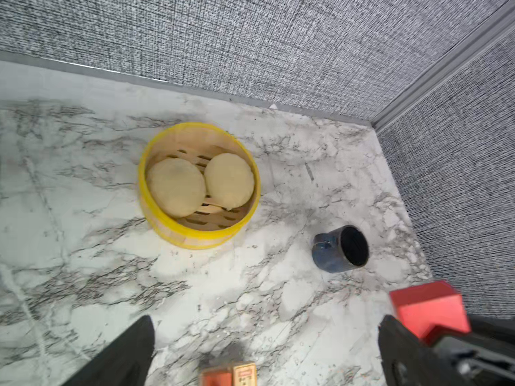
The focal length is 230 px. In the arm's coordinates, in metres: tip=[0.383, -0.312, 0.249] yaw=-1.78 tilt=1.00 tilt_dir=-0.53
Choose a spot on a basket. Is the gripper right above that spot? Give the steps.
Basket: pixel (198, 237)
Going straight down, the gripper lands at: (179, 323)
Offset right in the picture ≈ 0.001 m
Offset up in the picture ≈ 0.089 m
Picture right, in the arm's axes = (cos(yaw), sin(yaw)) = (cos(-1.78), sin(-1.78)) = (-0.208, -0.978)
Picture up, in the arm's axes = (-sin(yaw), cos(yaw)) = (0.978, -0.208)
Move = offset right · picture right + offset up · picture up = 0.001 · (-0.208, -0.978) + 0.089 · (0.978, -0.208) = (0.087, -0.019) m
Goal = tip + move = (0.383, -0.312) + (0.087, -0.019) = (0.470, -0.331) m
Length of the move = √(0.087² + (-0.019)²) = 0.089 m
Lined up (within 0.02 m)? 0.089 ≥ 0.02, so no
